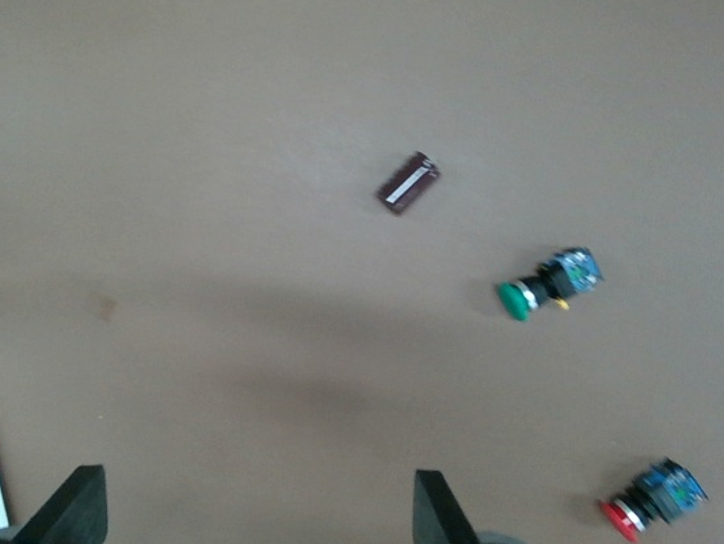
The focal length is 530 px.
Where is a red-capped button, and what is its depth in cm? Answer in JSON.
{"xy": [641, 501], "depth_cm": 47.2}
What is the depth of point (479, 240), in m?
0.478
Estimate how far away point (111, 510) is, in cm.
54.9
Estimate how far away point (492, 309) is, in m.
0.484
